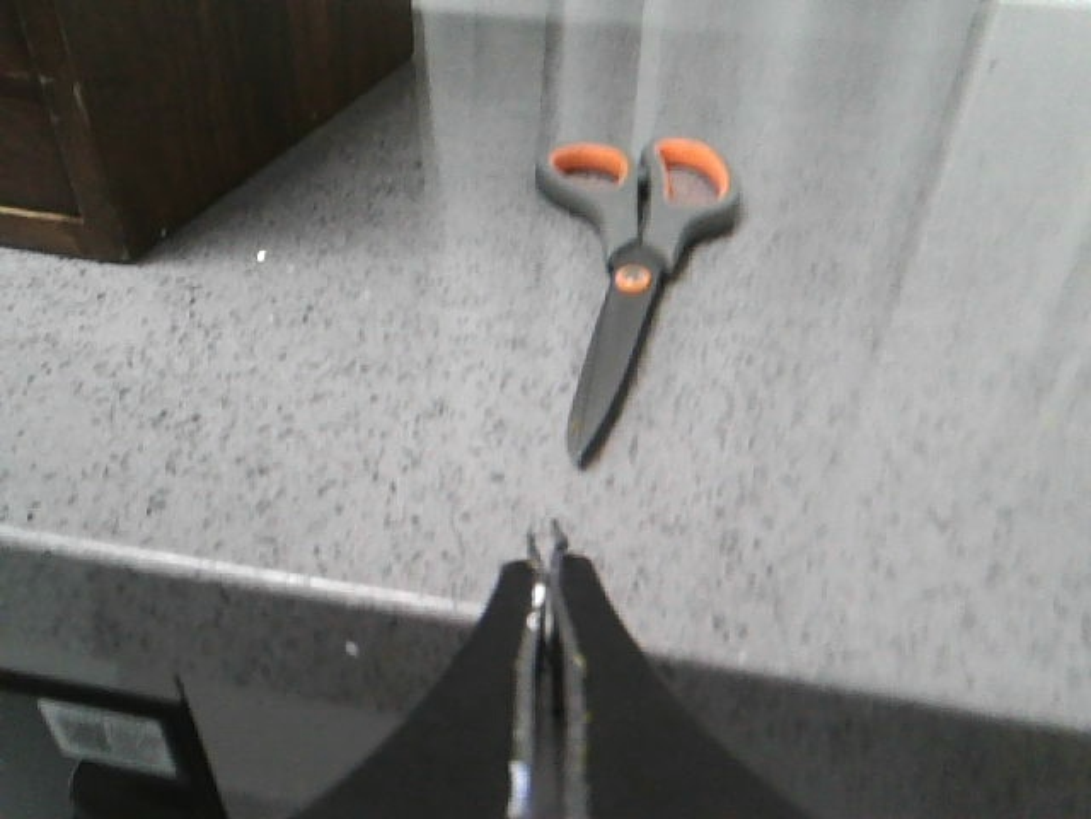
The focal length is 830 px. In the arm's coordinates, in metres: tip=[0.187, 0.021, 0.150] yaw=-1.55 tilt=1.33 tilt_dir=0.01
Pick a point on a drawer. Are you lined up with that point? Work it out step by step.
Drawer: pixel (31, 169)
Where the gripper would land if lowered straight down: (552, 792)
Gap right in the image ~ -0.159 m
Gap up in the image ~ 0.179 m
Image right, in the arm's axes = (cos(yaw), sin(yaw)) = (cos(-1.55), sin(-1.55)) = (0.021, -1.000)
Image up, in the arm's axes = (-sin(yaw), cos(yaw)) = (1.000, 0.021)
Move = gap right * image right + gap up * image up = -0.159 * (0.021, -1.000) + 0.179 * (1.000, 0.021) = (0.176, 0.163) m
New position = tip + move = (0.187, 0.021) + (0.176, 0.163) = (0.363, 0.184) m
Distance to move = sqrt(0.176**2 + 0.163**2) = 0.240 m
Lined up (within 0.02 m)? 0.240 >= 0.02, so no
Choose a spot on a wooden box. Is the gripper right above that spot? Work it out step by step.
Wooden box: pixel (142, 106)
Where the gripper would land if lowered straight down: (552, 792)
Gap right in the image ~ -0.127 m
Gap up in the image ~ 0.196 m
Image right, in the arm's axes = (cos(yaw), sin(yaw)) = (cos(-1.55), sin(-1.55)) = (0.021, -1.000)
Image up, in the arm's axes = (-sin(yaw), cos(yaw)) = (1.000, 0.021)
Move = gap right * image right + gap up * image up = -0.127 * (0.021, -1.000) + 0.196 * (1.000, 0.021) = (0.193, 0.131) m
New position = tip + move = (0.187, 0.021) + (0.193, 0.131) = (0.380, 0.152) m
Distance to move = sqrt(0.193**2 + 0.131**2) = 0.233 m
Lined up (within 0.02 m)? 0.233 >= 0.02, so no
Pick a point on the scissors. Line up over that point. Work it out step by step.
Scissors: pixel (588, 178)
Where the gripper would land if lowered straight down: (552, 792)
Gap right in the image ~ 0.020 m
Gap up in the image ~ 0.260 m
Image right, in the arm's axes = (cos(yaw), sin(yaw)) = (cos(-1.55), sin(-1.55)) = (0.021, -1.000)
Image up, in the arm's axes = (-sin(yaw), cos(yaw)) = (1.000, 0.021)
Move = gap right * image right + gap up * image up = 0.020 * (0.021, -1.000) + 0.260 * (1.000, 0.021) = (0.260, -0.015) m
New position = tip + move = (0.187, 0.021) + (0.260, -0.015) = (0.447, 0.006) m
Distance to move = sqrt(0.260**2 + (-0.015)**2) = 0.260 m
Lined up already (within 0.02 m)? 0.260 >= 0.02, so no
